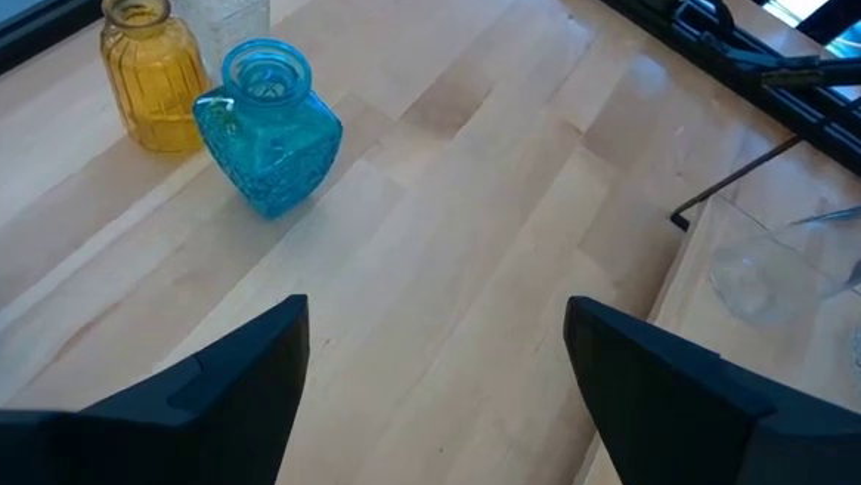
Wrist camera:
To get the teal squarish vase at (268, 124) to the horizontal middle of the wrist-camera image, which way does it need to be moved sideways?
right

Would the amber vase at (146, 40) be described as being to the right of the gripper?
no

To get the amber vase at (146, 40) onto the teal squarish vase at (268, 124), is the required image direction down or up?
down

